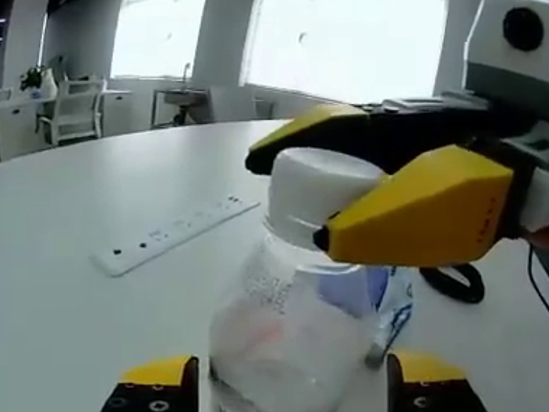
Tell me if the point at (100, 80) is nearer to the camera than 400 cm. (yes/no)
Yes
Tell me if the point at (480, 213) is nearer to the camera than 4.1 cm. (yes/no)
No
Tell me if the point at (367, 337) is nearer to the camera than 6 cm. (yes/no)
No
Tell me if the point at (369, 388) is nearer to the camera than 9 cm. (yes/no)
No
